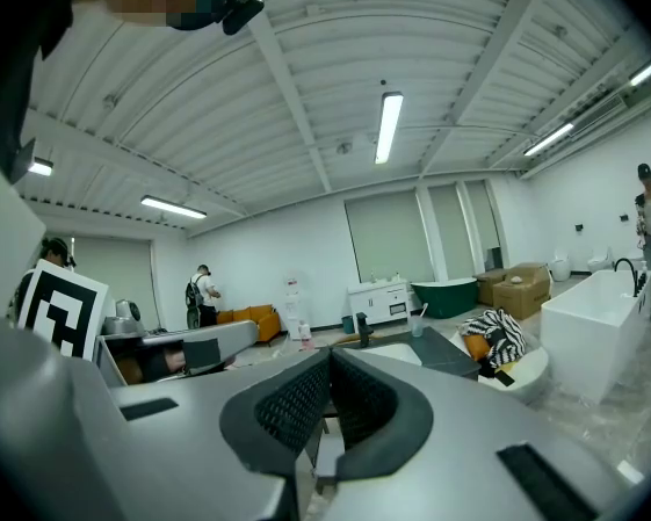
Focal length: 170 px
Judging by depth only, is the surface at (424, 128) nearer to the viewer than the surface at (482, 238)? Answer yes or no. yes
Which object lies further away from the lens, the surface at (205, 209) or the surface at (233, 259)? the surface at (233, 259)
Say the depth of the surface at (290, 241). 3.55 meters
How far does the camera sit from the surface at (205, 187)? 2.44 meters
Please determine how far apart the surface at (482, 238) and the surface at (205, 187) are. 5.32 meters
